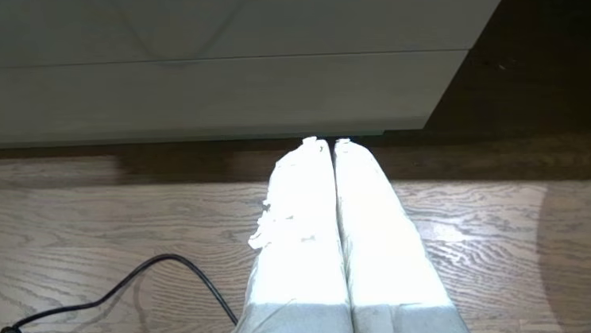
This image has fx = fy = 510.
Q: How much distance separates the camera from the surface at 512,125? Tell me briefly.
A: From the lens, the surface at 512,125 is about 92 centimeters away.
Q: How much distance separates the camera from the surface at 407,159? Tell me briefly.
A: From the lens, the surface at 407,159 is about 90 centimeters away.
Q: How much distance separates the camera from the surface at 554,115? Tell me briefly.
A: From the lens, the surface at 554,115 is about 92 centimeters away.
Q: How much distance separates the camera from the surface at 508,90? Tell me briefly.
A: From the lens, the surface at 508,90 is about 94 centimeters away.
Q: How much distance separates the camera from the surface at 464,192? Tell me briefly.
A: From the lens, the surface at 464,192 is about 88 centimeters away.
Q: How much distance separates the camera from the surface at 117,115? Tell me briefly.
A: From the lens, the surface at 117,115 is about 79 centimeters away.
Q: From the camera's point of view, is the surface at 452,183 more than 200 centimeters away?
A: no
